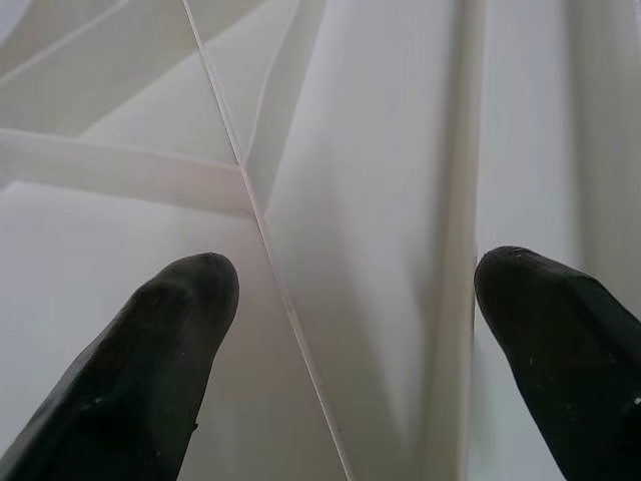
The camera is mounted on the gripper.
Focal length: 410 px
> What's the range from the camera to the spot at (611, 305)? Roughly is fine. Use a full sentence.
The distance between the lens and the spot at (611, 305) is 0.07 m.
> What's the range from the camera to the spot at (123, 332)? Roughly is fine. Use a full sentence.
The distance between the lens and the spot at (123, 332) is 0.06 m.
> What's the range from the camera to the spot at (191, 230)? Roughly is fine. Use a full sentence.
The distance between the lens and the spot at (191, 230) is 0.14 m.
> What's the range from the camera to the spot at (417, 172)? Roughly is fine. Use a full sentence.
The distance between the lens and the spot at (417, 172) is 0.15 m.
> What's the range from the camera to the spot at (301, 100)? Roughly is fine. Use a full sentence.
The distance between the lens and the spot at (301, 100) is 0.17 m.
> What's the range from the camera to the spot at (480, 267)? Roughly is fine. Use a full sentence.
The distance between the lens and the spot at (480, 267) is 0.10 m.
